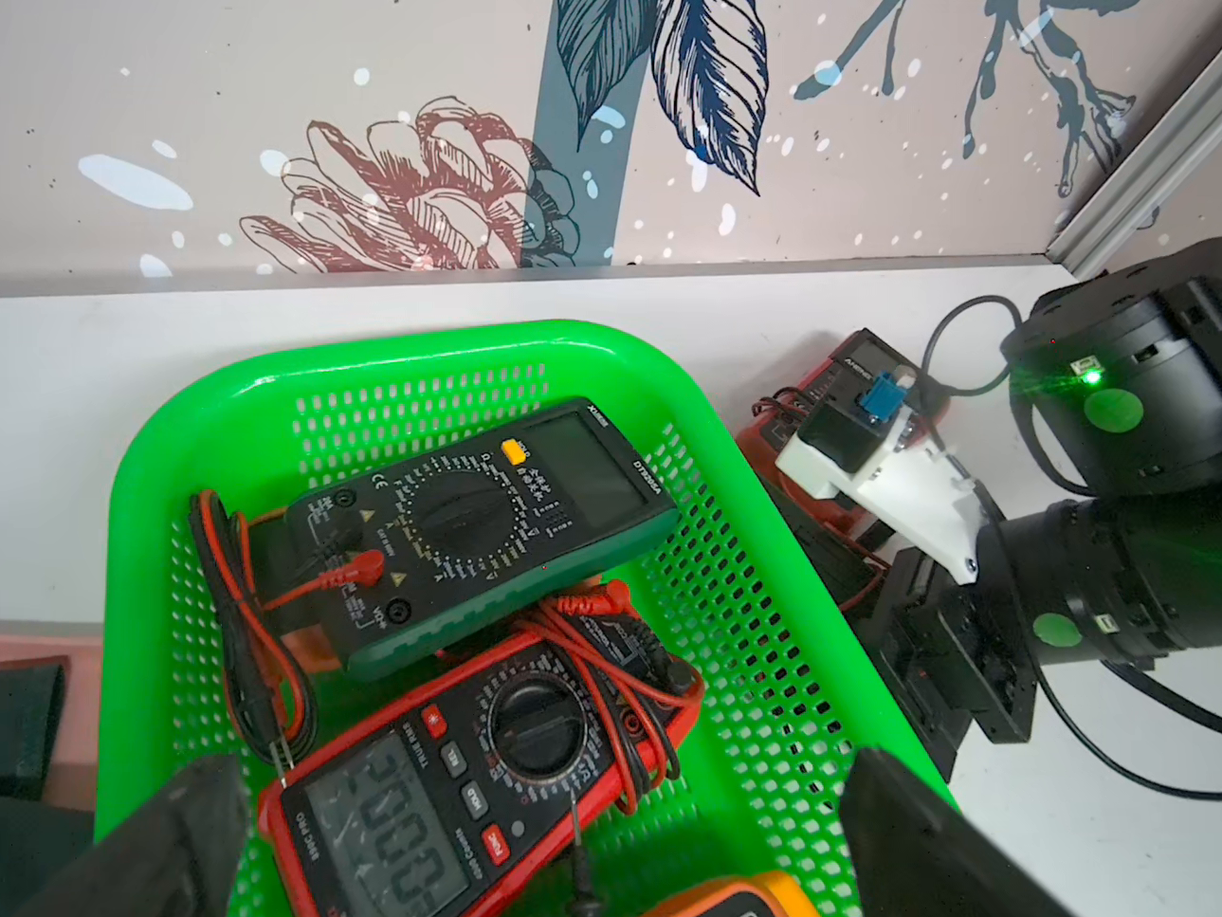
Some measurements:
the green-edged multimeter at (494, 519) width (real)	7.8 cm
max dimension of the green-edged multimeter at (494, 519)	18.0 cm
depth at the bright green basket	30.5 cm
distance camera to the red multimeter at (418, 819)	23.3 cm
